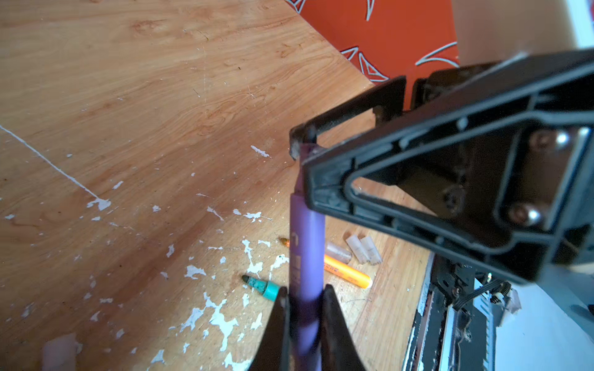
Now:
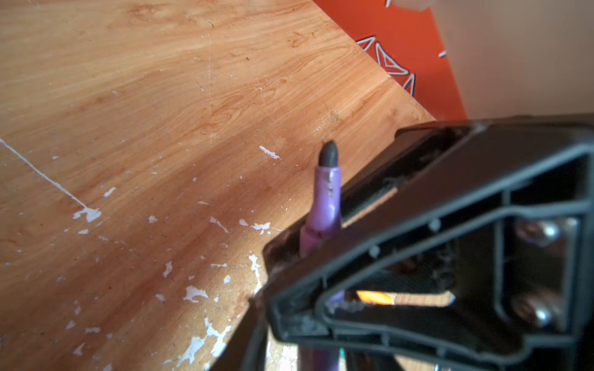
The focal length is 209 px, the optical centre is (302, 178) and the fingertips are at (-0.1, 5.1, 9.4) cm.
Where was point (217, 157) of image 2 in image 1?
[213, 155]
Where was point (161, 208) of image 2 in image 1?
[163, 199]
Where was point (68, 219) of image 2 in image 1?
[82, 208]
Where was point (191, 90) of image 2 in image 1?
[189, 97]
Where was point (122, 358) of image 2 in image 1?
[132, 324]
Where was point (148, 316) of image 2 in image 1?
[154, 290]
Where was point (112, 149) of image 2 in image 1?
[119, 148]
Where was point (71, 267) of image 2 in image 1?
[86, 248]
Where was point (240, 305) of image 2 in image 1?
[234, 282]
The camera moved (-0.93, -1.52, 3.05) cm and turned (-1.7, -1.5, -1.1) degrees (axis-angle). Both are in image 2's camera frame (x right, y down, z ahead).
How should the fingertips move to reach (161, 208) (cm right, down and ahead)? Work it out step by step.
Match in image 1: (163, 199)
Lens distortion: small
Without the rotation = (163, 199) rotated by (1.7, 1.5, 1.1) degrees = (171, 190)
Disparity in y = 190 - 208 = -18 px
Pixels from centre = 190 - 178 = 12 px
Depth = (focal length · move down - pixels from centre · move ahead) / disparity = (209 · (-1.52) - 12 · 3.05) / (-18) = (-317.68 - 36.6) / (-18) = -354.28 / (-18) = 19.7 cm
Right of the camera = (x - centre x) · depth / focal length = (161 - 302) · 19.7 / 209 = -13.3 cm
Down from the camera = (y - centre y) · depth / focal length = (208 - 178) · 19.7 / 209 = 2.8 cm
From the fingertips = (right, down, depth) - fingertips = (-13.3, 2.8, 19.7) - (-0.1, 5.1, 9.4) = (-13.2, -2.3, 10.3) cm
If I closed now, would that point be between the fingertips? no
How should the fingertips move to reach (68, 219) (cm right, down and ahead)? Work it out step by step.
Match in image 1: (82, 208)
Lens distortion: small
Without the rotation = (82, 208) rotated by (1.7, 1.5, 1.1) degrees = (93, 197)
Disparity in x = 93 - 68 = 25 px
Pixels from centre = 93 - 302 = -209 px
Depth = (focal length · move right - pixels from centre · move ahead) / disparity = (209 · (-0.93) - (-209) · 3.05) / 25 = (-194.37 - (-637.45)) / 25 = 443.08 / 25 = 17.7 cm
Right of the camera ≈ -19.9 cm
Down from the camera ≈ 3.3 cm
From the fingertips = (right, down, depth) - fingertips = (-19.9, 3.3, 17.7) - (-0.1, 5.1, 9.4) = (-19.8, -1.8, 8.3) cm
If I closed now, would that point be between the fingertips? no
